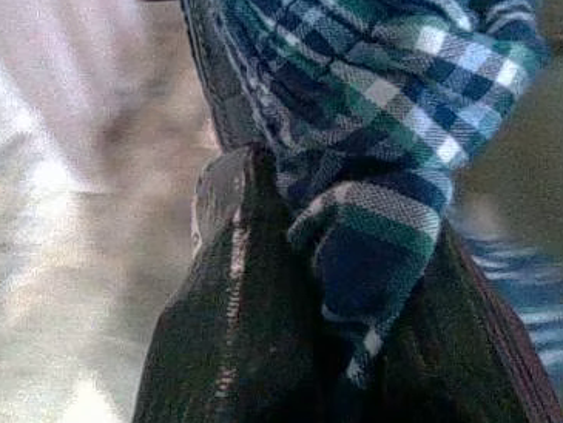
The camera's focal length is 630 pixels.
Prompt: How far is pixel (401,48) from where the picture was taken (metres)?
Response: 0.065

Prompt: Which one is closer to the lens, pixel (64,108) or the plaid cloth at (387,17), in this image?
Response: plaid cloth at (387,17)

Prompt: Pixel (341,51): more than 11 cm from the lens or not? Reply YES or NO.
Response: NO

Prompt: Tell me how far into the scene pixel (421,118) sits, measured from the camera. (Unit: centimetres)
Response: 6.3

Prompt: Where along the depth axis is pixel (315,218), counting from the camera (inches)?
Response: 2.6

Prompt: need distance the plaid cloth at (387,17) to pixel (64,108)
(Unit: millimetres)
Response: 943

